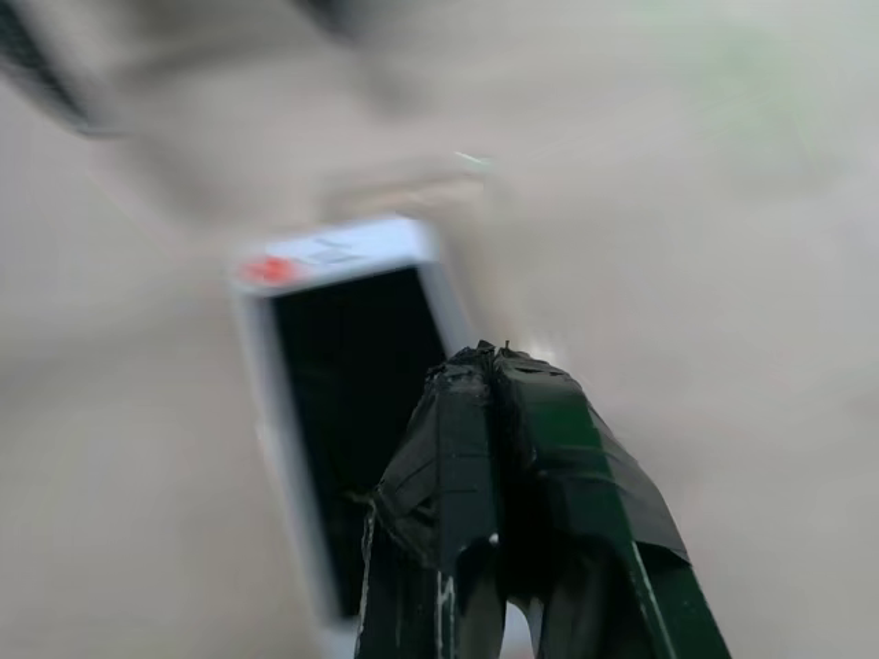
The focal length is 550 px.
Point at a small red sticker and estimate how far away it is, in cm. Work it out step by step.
Position in the image: (272, 271)
Opposite edges: (243, 270), (295, 270)
Size in pixels = 295 - 243 = 52 px
Physical size ≈ 1.5 cm
Distance from the camera = focal length · physical size / size in pixels = 550 · 1.5 / 52 = 15.9 cm
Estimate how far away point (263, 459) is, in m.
0.13
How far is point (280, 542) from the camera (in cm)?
12.6
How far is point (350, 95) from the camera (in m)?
0.18
